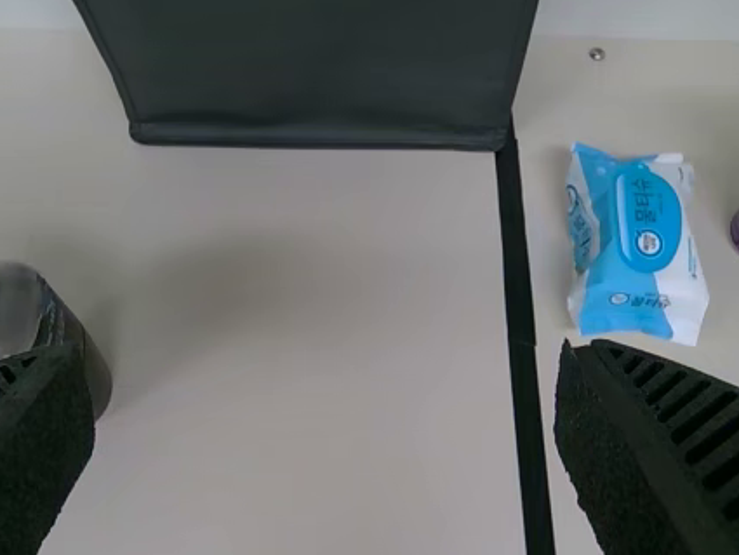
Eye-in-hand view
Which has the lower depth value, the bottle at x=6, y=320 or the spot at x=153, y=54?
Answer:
bottle at x=6, y=320
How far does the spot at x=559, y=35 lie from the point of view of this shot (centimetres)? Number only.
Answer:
60.4
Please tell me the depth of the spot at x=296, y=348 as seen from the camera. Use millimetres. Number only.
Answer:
461
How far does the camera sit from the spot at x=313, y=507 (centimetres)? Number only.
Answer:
41.2
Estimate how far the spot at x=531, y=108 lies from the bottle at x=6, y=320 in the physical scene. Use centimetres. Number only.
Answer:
41.9
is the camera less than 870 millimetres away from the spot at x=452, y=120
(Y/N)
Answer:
Y
